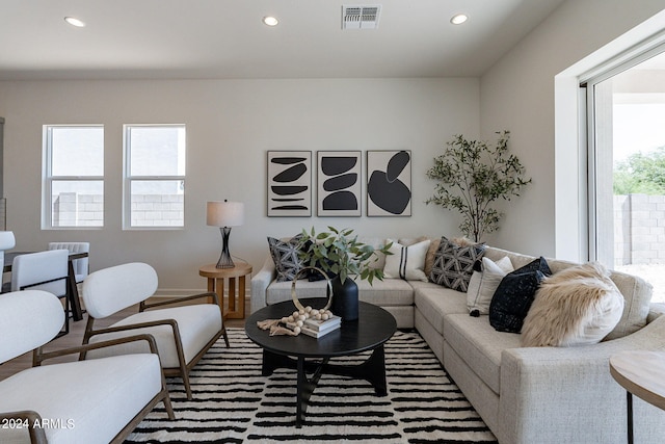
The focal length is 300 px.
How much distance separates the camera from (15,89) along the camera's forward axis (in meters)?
3.86

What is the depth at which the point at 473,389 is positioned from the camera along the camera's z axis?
163 cm

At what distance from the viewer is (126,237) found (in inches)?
153

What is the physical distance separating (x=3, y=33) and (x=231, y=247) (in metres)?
2.98

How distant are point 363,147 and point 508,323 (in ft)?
8.87

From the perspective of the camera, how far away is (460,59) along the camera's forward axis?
3.36m

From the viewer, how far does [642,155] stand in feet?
6.95

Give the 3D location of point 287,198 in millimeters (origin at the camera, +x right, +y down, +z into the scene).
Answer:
(-582, -308, 3832)

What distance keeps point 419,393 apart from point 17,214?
205 inches

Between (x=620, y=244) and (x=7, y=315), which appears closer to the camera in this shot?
(x=7, y=315)

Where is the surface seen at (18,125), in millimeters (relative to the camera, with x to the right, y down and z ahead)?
(-4098, -1260, 3877)

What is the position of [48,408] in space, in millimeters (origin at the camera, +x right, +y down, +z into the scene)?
(-1044, 683, 1093)

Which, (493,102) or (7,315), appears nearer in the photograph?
(7,315)

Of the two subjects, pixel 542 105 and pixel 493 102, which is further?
pixel 493 102

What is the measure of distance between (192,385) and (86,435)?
35.7 inches

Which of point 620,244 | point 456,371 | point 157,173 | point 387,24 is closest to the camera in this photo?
point 456,371

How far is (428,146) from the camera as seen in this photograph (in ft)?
12.6

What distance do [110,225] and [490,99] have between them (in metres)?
5.05

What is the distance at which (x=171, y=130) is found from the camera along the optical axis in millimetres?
3947

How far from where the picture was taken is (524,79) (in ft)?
9.71

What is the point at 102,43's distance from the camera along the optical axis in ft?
9.84

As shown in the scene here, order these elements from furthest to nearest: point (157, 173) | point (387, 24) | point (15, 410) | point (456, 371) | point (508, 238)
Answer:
point (157, 173) → point (508, 238) → point (387, 24) → point (456, 371) → point (15, 410)

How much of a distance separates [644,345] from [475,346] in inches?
26.7
